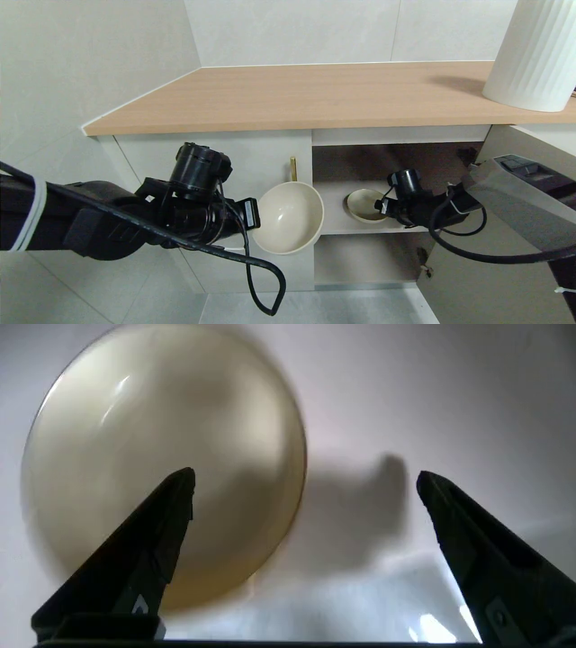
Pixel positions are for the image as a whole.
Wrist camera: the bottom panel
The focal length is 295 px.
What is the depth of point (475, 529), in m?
0.09
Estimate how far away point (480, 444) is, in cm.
13.1
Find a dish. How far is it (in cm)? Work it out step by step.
Location: (163, 467)
Opposite edges: (37, 416), (297, 508)
Apparent size = sqrt((297 - 37)^2 + (508 - 416)^2) = 276 px
Actual size: about 14.3 cm
Distance from the camera = focal length * actual size / apparent size = 295 * 14.3 / 276 = 15.3 cm
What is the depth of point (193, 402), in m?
0.16
